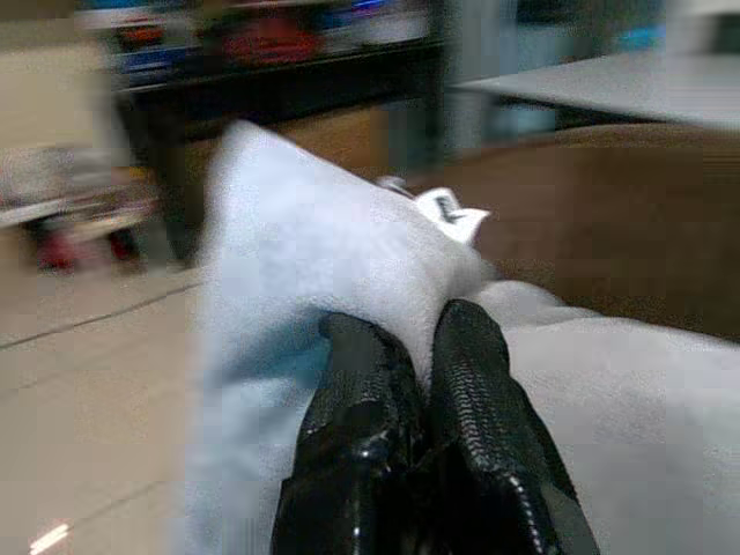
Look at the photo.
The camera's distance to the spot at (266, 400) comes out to 10.4 cm.
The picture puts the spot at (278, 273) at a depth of 10.2 cm.
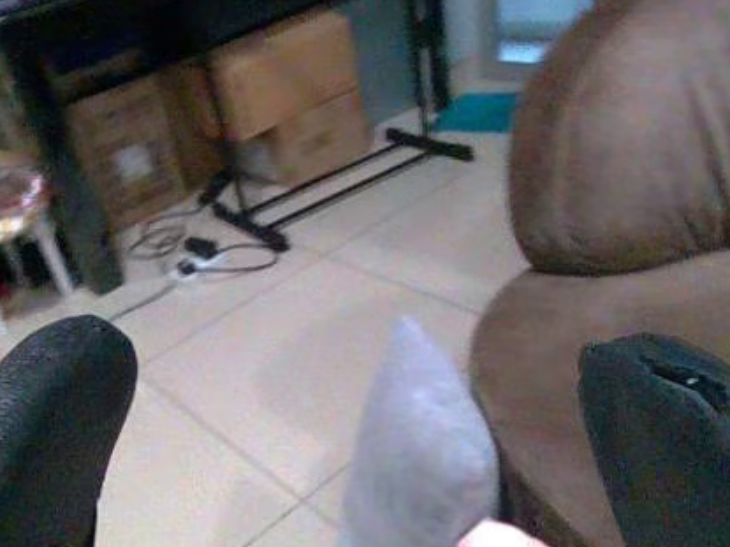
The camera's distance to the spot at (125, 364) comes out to 9.5 cm.
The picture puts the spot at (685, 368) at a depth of 8.4 cm.
